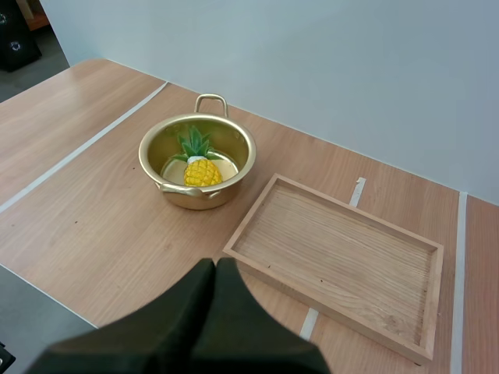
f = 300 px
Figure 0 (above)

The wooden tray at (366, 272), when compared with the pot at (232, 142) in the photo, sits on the right.
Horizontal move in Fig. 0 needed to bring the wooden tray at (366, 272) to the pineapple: left.
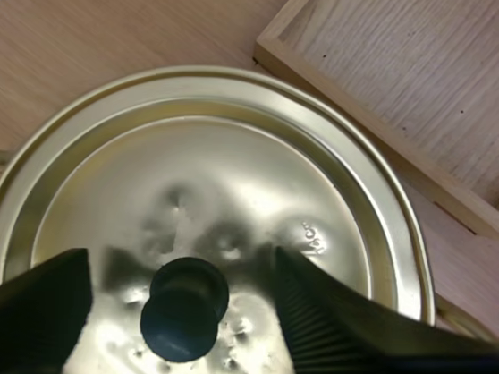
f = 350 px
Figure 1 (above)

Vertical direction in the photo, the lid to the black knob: down.
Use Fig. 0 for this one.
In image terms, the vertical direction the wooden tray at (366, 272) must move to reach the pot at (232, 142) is up.
